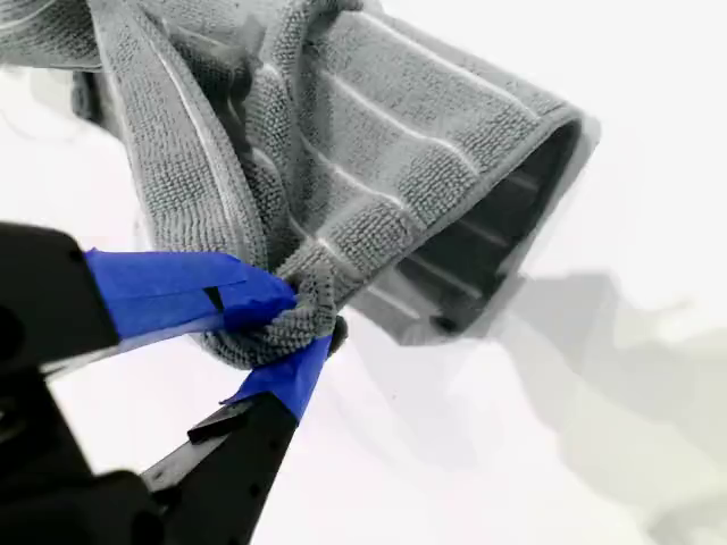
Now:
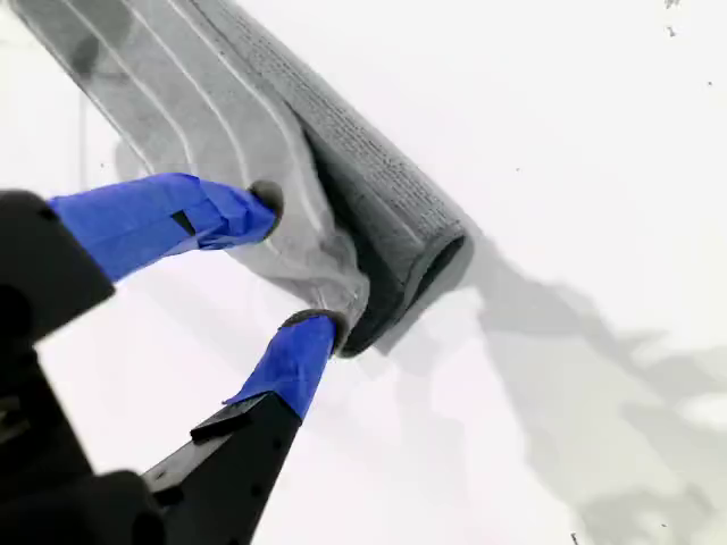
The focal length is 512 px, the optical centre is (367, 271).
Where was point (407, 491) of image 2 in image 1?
[527, 530]
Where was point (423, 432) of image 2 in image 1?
[536, 458]
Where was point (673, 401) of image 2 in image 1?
out of view
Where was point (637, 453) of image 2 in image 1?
out of view
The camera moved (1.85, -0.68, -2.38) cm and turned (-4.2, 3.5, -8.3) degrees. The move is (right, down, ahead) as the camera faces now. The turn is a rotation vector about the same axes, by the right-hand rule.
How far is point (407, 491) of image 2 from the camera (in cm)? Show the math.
Same point in image 1: (527, 530)
Lens distortion: small
Without the rotation = (527, 530) rotated by (4.2, -3.5, 8.3) degrees = (454, 498)
Parallax in x = 454 - 407 = 47 px
Pixels from centre = 454 - 367 = 87 px
Depth = (focal length * move right - pixels from centre * move ahead) / parallax = (512 * 1.85 - 87 * (-2.38)) / 47 = (947.2 - (-207.06)) / 47 = 1154.26 / 47 = 24.6 cm
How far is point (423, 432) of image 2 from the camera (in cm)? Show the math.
Same point in image 1: (536, 458)
Lens distortion: small
Without the rotation = (536, 458) rotated by (4.2, -3.5, 8.3) degrees = (474, 433)
Parallax in x = 474 - 423 = 51 px
Pixels from centre = 474 - 367 = 107 px
Depth = (focal length * move right - pixels from centre * move ahead) / parallax = (512 * 1.85 - 107 * (-2.38)) / 51 = (947.2 - (-254.66)) / 51 = 1201.86 / 51 = 23.6 cm
